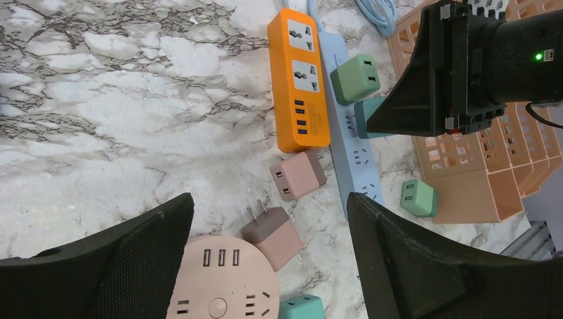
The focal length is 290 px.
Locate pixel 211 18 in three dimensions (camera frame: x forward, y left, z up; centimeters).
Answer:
(30.0, 7.6, 15.1)

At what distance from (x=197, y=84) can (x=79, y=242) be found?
218 mm

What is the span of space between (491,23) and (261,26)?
0.225 m

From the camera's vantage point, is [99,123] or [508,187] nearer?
[99,123]

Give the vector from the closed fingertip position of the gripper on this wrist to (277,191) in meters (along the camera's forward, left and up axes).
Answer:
(0.150, -0.001, -0.011)

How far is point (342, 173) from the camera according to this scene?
0.334 meters

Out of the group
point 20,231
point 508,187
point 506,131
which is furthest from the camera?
point 506,131

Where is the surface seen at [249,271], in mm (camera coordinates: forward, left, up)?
(236, 29, -89)

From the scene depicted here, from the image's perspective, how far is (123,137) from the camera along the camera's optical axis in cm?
23.3

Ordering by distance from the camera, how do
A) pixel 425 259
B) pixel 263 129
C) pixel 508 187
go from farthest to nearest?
pixel 508 187 > pixel 263 129 > pixel 425 259

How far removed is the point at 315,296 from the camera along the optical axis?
278 millimetres

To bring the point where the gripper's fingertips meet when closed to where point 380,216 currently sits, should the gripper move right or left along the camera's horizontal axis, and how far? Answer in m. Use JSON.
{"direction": "right", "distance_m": 0.043}

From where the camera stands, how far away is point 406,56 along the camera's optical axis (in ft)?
1.467

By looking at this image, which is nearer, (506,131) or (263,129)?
(263,129)

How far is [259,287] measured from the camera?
23.8cm

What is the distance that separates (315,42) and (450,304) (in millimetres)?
319

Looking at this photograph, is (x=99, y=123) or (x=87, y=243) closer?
(x=87, y=243)

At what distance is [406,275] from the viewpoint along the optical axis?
8.1 centimetres

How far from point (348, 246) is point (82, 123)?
28.8 centimetres

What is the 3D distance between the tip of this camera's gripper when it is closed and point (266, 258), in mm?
120

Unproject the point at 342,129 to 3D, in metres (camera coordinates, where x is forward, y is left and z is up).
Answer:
(0.329, -0.066, 0.038)

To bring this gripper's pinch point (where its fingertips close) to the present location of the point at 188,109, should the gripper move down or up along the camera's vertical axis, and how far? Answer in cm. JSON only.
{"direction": "up", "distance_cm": 6.8}

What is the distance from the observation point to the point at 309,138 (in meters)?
0.297

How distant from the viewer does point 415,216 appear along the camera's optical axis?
412 millimetres

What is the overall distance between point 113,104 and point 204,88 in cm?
8.1

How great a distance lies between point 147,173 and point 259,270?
123 mm

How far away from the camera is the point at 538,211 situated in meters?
0.641
